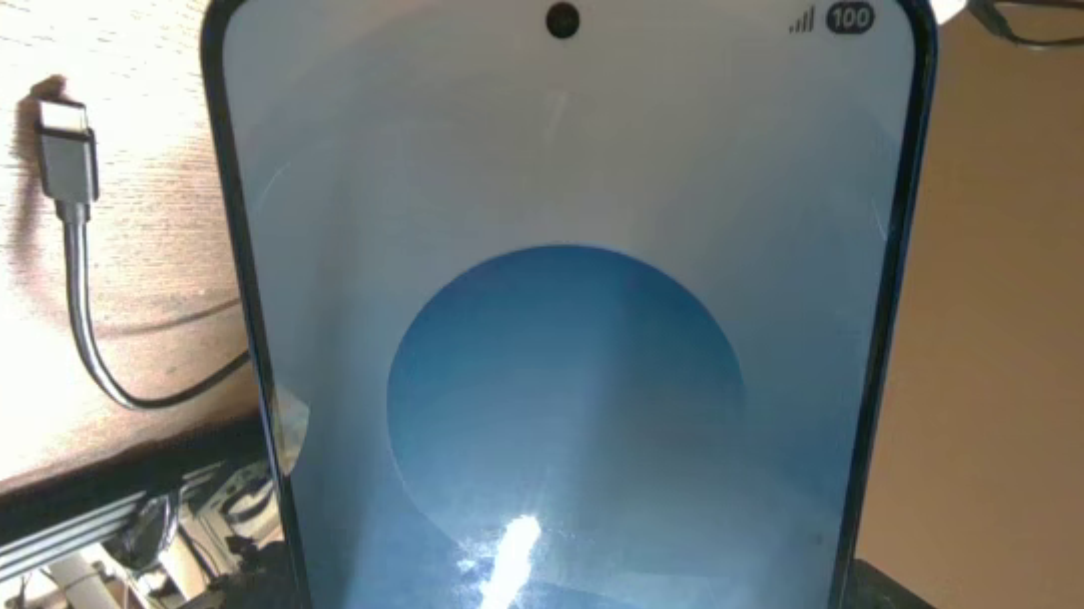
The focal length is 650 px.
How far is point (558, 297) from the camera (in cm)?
7.7
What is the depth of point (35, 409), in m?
0.239
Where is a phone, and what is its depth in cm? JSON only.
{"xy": [568, 197], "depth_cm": 7.3}
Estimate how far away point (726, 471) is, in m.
0.084
